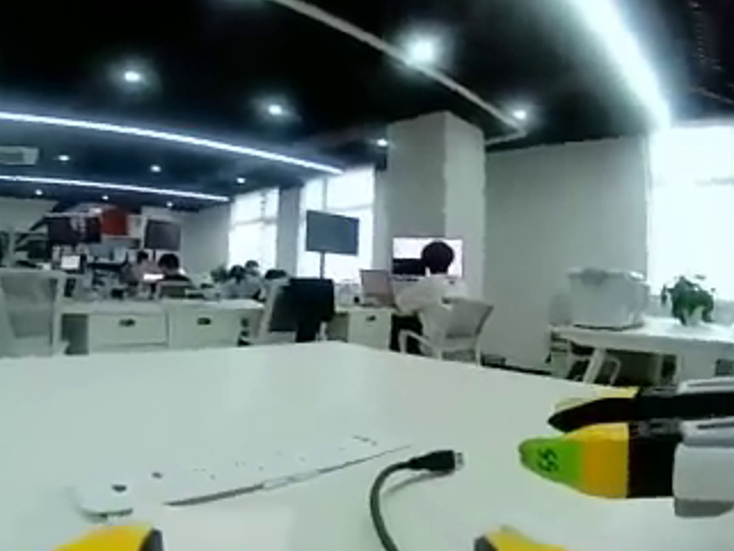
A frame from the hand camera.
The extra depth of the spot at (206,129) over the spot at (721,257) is 1.59 m.
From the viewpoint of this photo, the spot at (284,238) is 6.49 m away.
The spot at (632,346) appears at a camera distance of 1.74 m.
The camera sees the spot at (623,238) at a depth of 4.39 m.
